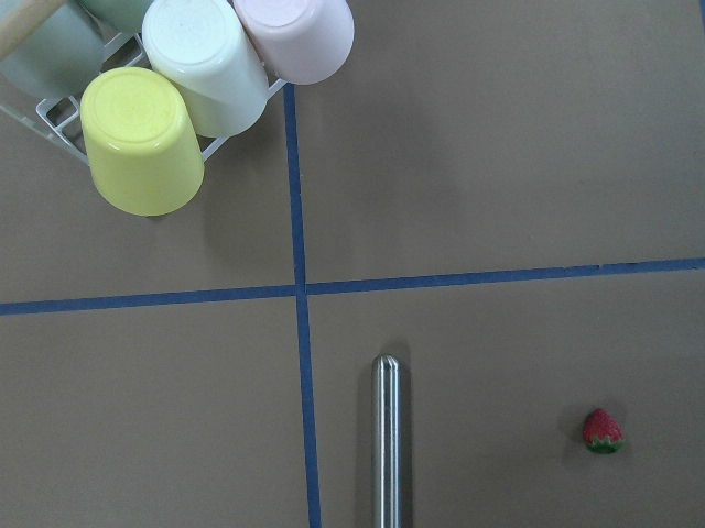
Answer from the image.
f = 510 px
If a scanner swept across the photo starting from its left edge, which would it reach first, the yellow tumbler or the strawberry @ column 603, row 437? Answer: the yellow tumbler
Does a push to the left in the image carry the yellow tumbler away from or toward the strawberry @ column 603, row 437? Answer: away from
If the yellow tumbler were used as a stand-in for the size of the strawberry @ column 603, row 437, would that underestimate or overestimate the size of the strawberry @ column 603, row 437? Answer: overestimate
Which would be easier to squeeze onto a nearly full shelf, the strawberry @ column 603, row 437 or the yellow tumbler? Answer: the strawberry
